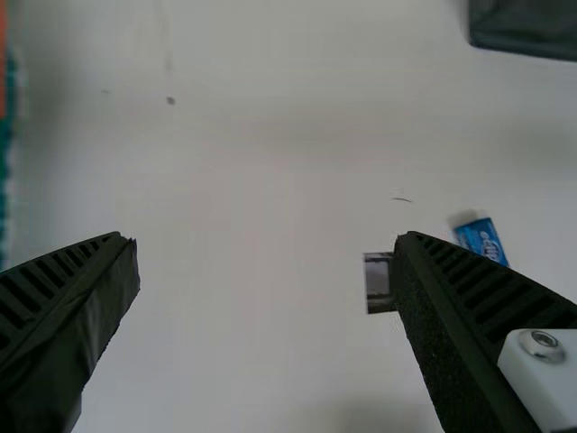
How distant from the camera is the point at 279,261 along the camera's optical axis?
1.096 feet

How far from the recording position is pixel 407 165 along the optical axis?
386 mm

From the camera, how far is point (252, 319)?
12.57 inches

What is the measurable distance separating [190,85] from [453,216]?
311 millimetres

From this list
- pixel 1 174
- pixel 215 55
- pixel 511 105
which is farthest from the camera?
pixel 511 105

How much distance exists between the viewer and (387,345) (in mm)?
346

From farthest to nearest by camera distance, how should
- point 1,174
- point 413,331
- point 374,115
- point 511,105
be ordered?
1. point 511,105
2. point 374,115
3. point 1,174
4. point 413,331

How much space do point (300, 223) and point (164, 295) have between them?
5.53 inches

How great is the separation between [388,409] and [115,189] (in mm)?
326

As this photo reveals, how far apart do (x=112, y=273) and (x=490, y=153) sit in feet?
1.437

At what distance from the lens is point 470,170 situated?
1.325 feet

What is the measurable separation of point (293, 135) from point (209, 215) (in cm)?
11.7

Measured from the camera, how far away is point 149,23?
342mm

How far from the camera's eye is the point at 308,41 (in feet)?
1.254

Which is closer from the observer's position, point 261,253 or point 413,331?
point 413,331

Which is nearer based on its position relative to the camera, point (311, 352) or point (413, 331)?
point (413, 331)

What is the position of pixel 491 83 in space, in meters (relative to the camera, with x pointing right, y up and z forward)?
(0.252, 0.158, 0.431)

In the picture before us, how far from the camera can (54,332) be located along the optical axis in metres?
0.071

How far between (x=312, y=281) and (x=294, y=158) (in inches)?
4.86

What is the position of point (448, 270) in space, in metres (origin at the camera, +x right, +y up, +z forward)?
(0.043, -0.016, 0.093)

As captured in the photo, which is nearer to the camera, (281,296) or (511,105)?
(281,296)

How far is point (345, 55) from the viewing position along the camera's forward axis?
39.1cm

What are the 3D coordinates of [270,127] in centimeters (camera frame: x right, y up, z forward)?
(-1.9, 8.4, 35.5)
